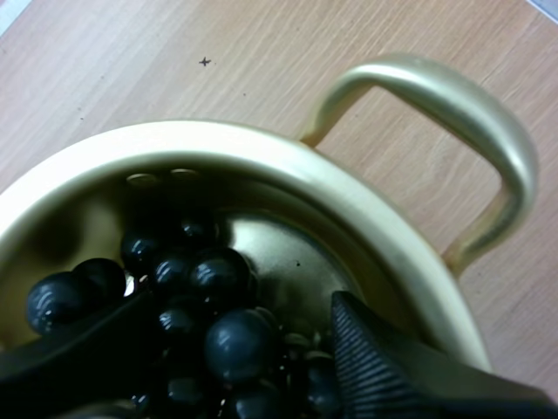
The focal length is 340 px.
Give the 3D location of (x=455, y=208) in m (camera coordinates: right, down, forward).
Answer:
(0.078, -0.002, 0.150)

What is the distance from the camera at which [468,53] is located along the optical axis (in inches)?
5.98

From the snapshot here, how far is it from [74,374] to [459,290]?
8.9 cm

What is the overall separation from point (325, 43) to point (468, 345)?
14.1cm

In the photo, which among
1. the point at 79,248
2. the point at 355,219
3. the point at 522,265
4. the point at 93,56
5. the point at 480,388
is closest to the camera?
the point at 480,388

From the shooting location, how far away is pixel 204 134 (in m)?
0.085

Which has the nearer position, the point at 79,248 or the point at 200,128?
the point at 200,128

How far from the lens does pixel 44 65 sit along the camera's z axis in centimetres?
17.9

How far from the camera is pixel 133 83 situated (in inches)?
6.74

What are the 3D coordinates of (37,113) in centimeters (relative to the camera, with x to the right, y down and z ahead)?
(-12.9, -5.3, 17.8)

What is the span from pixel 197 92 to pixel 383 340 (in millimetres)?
141

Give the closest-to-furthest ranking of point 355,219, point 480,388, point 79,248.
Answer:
1. point 480,388
2. point 355,219
3. point 79,248

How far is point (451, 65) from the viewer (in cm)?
15.2

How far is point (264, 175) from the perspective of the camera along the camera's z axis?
3.37 inches

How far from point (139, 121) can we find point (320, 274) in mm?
117

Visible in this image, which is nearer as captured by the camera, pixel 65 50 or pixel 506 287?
pixel 506 287

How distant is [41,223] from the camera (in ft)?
0.323

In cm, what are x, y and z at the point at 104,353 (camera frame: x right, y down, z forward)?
(-4.5, 3.6, 8.6)

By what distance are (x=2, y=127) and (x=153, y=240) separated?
5.20 inches

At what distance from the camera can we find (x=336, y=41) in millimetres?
159

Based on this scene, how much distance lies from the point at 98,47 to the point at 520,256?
0.746 ft

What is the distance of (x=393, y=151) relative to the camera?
154 millimetres

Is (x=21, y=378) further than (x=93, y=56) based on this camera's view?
No
